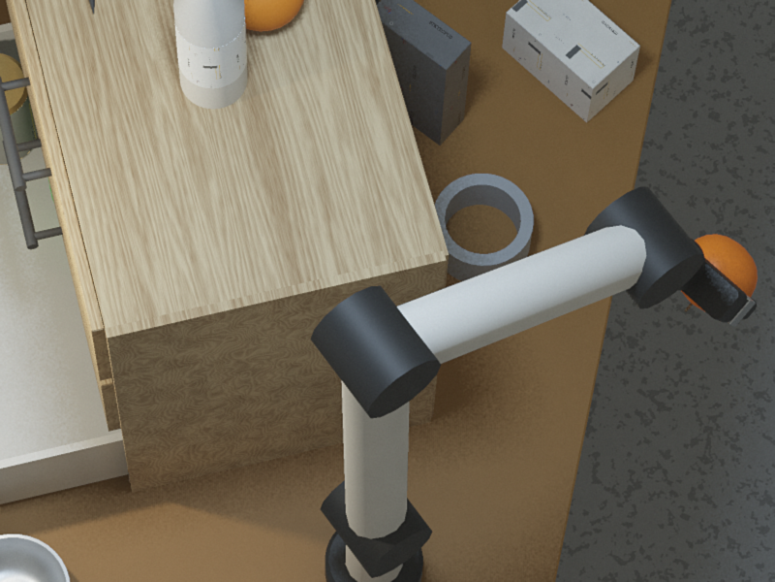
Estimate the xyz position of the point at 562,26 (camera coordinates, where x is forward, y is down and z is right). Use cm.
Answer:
(315.9, -26.7, 17.7)

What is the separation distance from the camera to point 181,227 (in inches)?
106.96

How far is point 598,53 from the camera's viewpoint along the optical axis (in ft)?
10.329

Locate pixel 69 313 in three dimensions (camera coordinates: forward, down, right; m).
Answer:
(3.096, 0.023, -0.315)

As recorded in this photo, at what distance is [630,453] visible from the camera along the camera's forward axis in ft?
13.356

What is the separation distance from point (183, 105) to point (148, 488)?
0.453 metres

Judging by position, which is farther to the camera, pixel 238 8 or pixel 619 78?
pixel 619 78

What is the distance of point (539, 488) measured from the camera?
9.998ft

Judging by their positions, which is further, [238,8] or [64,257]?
[64,257]

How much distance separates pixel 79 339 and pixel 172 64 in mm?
411

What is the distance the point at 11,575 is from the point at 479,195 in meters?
0.603

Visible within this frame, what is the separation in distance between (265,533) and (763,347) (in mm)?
1280

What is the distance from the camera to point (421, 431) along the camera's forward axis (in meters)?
3.068

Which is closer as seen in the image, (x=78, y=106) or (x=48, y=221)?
(x=78, y=106)

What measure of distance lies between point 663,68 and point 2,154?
1.400 m

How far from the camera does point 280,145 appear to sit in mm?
2750

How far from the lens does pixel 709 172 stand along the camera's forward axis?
4.233 metres

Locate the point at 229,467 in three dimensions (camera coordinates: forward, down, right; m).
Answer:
(3.042, 0.171, -0.154)

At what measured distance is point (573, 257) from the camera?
2.601 meters

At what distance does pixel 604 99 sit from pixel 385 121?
48.7cm

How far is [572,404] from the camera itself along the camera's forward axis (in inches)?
121.36
